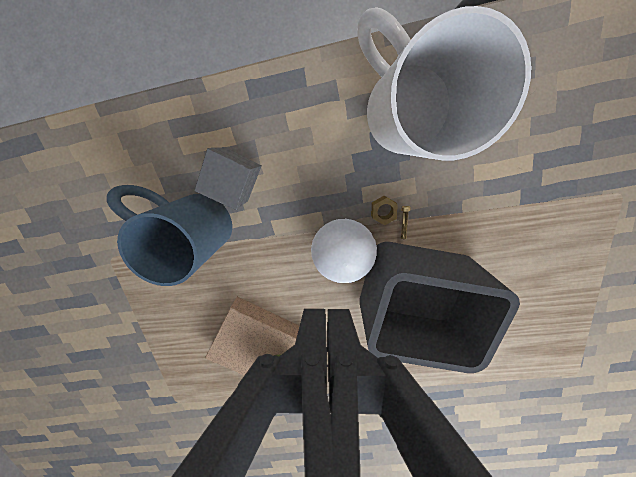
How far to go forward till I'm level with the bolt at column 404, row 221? approx. 17.4 centimetres
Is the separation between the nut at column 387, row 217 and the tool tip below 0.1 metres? no
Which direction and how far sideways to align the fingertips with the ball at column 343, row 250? right by 1.8 centimetres
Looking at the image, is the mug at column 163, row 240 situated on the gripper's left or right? left
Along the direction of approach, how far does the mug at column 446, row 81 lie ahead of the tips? approx. 17.2 centimetres
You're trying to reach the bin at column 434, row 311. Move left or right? right
